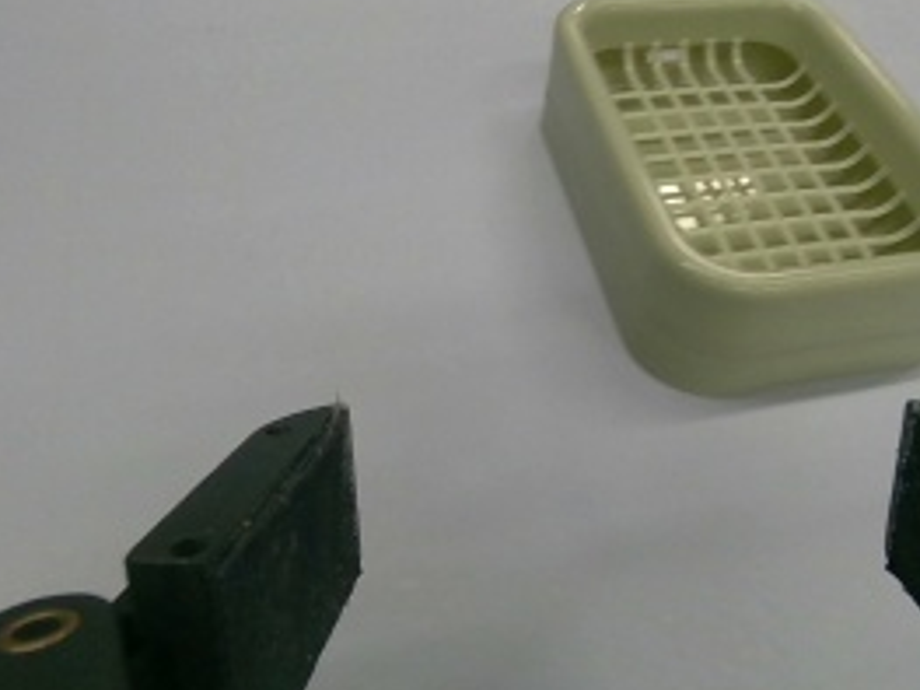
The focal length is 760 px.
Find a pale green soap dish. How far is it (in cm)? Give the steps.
Position in the image: (788, 222)
Edges: (589, 243), (919, 115)
Apparent size = sqrt((919 - 589)**2 + (243 - 115)**2) = 354 px
Actual size ~ 9.0 cm
Distance = focal length * actual size / apparent size = 760 * 9.0 / 354 = 19.3 cm
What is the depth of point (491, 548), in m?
0.151
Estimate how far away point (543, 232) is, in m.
0.205
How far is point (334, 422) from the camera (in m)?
0.092
